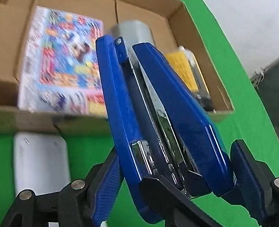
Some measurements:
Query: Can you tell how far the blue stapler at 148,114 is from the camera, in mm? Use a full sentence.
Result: From the viewpoint of this photo, the blue stapler at 148,114 is 132 mm away.
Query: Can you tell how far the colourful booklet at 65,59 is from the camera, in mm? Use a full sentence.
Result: From the viewpoint of this photo, the colourful booklet at 65,59 is 275 mm away.
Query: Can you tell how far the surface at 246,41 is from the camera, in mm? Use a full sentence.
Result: From the viewpoint of this photo, the surface at 246,41 is 1703 mm away.
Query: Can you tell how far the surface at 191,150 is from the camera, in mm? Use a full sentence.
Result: From the viewpoint of this photo, the surface at 191,150 is 110 mm away.
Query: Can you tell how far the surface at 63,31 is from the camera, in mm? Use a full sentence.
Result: From the viewpoint of this photo, the surface at 63,31 is 292 mm away.
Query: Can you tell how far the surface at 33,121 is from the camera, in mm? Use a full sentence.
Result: From the viewpoint of this photo, the surface at 33,121 is 220 mm away.
